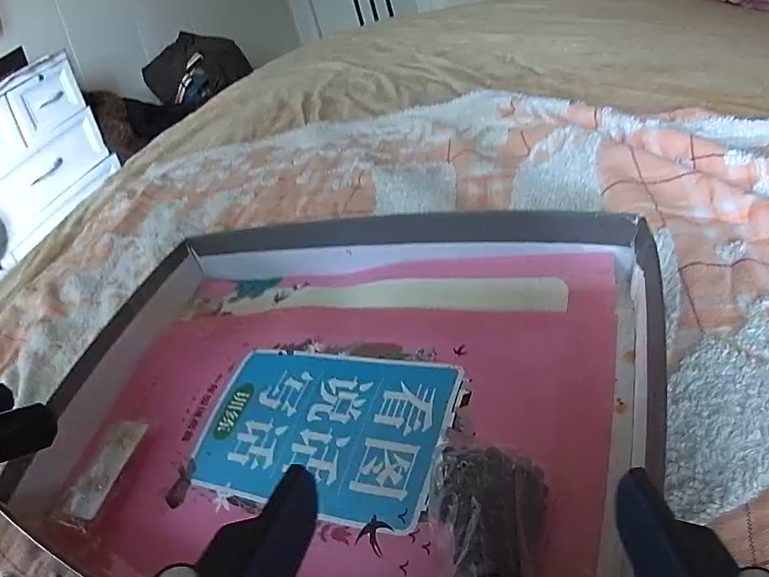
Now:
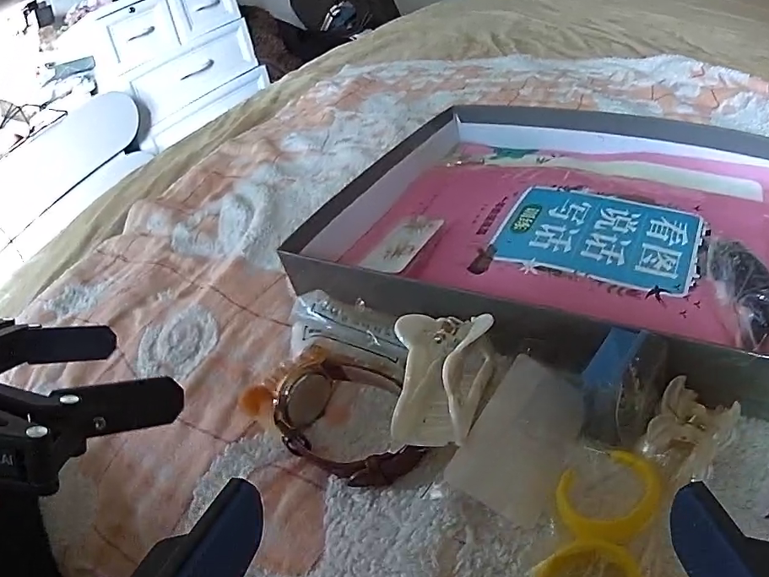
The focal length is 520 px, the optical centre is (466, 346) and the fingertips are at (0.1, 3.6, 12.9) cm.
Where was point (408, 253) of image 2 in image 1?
[104, 486]
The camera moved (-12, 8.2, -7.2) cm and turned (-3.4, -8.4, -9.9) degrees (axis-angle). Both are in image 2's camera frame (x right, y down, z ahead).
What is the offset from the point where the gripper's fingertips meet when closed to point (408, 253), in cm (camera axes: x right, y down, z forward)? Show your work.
Match in image 1: (104, 486)
Lens distortion: too large to triangulate
Depth: about 30.3 cm
Right of the camera = (x - centre x) * depth / focal length = (408 - 466) * 30.3 / 520 = -3.4 cm
Down from the camera = (y - centre y) * depth / focal length = (253 - 346) * 30.3 / 520 = -5.4 cm
Offset = (right, down, depth) - fingertips = (-3.4, -5.4, 30.3) - (0.1, 3.6, 12.9) = (-3.5, -9.0, 17.4) cm
Between the fingers? no
